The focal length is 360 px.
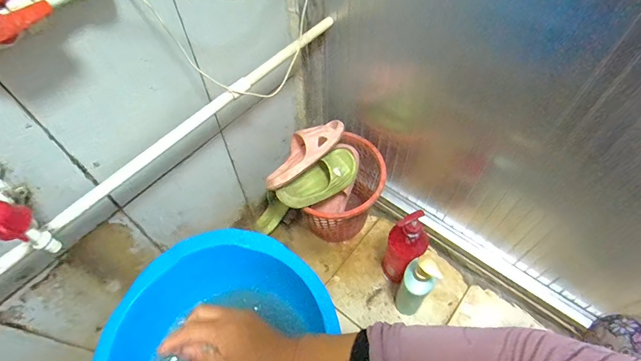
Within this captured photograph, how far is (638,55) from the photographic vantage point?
0.488m

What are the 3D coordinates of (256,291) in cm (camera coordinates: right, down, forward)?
(-11.3, 19.5, 62.8)

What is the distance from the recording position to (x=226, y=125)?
2.571ft

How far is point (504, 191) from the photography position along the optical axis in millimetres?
864

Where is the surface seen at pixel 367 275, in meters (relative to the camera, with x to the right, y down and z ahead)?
(0.129, 0.259, 0.969)

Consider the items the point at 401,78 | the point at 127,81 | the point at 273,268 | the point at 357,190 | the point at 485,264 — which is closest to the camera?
the point at 127,81

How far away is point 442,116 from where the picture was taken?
0.843 meters

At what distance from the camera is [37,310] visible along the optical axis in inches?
25.30

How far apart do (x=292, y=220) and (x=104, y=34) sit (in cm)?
67.6

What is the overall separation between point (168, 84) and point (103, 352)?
42.0 centimetres

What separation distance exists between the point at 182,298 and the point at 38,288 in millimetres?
258

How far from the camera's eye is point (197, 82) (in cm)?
65.9

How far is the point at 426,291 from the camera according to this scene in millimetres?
758

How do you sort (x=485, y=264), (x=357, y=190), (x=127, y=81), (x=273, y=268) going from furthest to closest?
(x=357, y=190) → (x=485, y=264) → (x=273, y=268) → (x=127, y=81)

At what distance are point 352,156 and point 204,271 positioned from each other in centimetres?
47.0

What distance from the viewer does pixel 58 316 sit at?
0.695 meters

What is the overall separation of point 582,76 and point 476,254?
494mm

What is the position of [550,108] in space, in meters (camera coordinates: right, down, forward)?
(0.450, -0.140, 0.701)

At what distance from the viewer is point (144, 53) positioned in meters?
0.552

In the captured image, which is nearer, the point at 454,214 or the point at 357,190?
the point at 454,214

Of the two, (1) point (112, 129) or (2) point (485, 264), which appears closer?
(1) point (112, 129)

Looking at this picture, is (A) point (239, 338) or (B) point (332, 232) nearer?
(A) point (239, 338)

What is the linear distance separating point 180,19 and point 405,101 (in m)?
0.511
